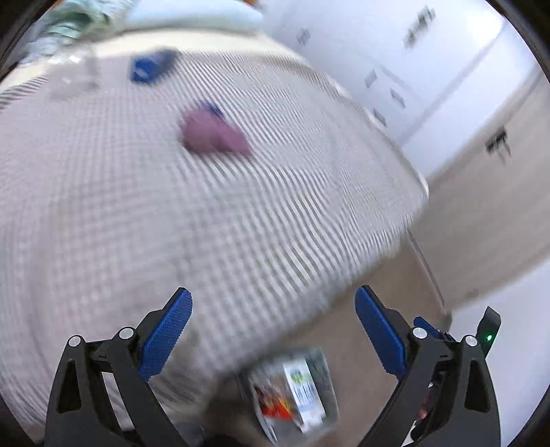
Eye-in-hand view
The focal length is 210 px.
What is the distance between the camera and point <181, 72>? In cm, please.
35.7 cm
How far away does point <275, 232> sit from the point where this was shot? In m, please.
0.228 m
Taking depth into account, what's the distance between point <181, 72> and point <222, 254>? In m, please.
0.457 m
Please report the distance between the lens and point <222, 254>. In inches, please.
7.4 in
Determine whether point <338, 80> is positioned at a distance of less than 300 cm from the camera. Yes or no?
Yes
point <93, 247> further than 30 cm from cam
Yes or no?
No
